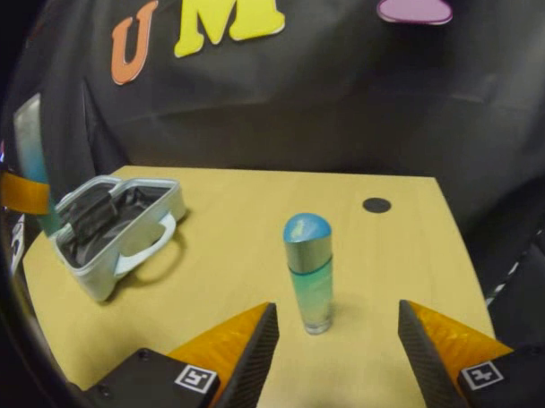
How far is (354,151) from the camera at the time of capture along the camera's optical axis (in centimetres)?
69.3

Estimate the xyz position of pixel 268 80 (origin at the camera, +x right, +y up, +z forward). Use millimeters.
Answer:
(-22, 342, 665)

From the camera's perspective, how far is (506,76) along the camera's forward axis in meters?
0.452

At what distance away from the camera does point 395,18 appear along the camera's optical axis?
481 millimetres

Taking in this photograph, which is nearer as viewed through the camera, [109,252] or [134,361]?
[134,361]

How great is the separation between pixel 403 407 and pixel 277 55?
766 mm

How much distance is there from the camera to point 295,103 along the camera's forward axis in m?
0.676

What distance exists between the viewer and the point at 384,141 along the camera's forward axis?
2.139 ft

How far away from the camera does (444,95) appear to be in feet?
1.770

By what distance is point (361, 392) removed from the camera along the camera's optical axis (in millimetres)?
222

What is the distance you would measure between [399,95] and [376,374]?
2.029 ft

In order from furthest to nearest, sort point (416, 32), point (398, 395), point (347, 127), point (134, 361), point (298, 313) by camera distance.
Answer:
1. point (347, 127)
2. point (416, 32)
3. point (298, 313)
4. point (398, 395)
5. point (134, 361)

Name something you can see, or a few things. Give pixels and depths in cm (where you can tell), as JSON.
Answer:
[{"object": "bottle", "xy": [309, 271]}, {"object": "held tube", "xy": [30, 156]}, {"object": "suitcase", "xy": [98, 285], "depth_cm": 38.7}, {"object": "wooden table", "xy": [230, 213]}]

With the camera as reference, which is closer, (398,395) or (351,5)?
(398,395)

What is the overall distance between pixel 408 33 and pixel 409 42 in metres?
0.025

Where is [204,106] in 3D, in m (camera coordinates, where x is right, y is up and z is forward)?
(-0.195, 0.300, 0.755)

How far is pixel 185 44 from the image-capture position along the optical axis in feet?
2.196

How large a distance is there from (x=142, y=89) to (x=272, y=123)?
45.0cm
